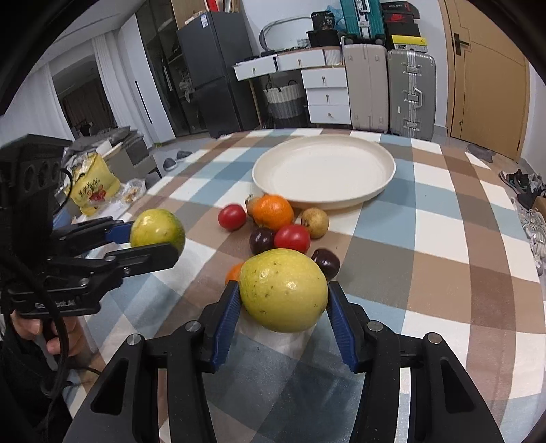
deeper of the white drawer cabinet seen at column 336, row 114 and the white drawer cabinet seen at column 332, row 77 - the white drawer cabinet seen at column 336, row 114
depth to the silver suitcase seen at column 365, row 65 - 98.6 cm
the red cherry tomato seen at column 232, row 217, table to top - 2.6 cm
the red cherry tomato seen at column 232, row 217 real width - 3.2 cm
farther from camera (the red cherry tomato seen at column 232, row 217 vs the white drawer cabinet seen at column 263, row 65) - the white drawer cabinet
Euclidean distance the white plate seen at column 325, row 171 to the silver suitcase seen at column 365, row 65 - 137.1 cm
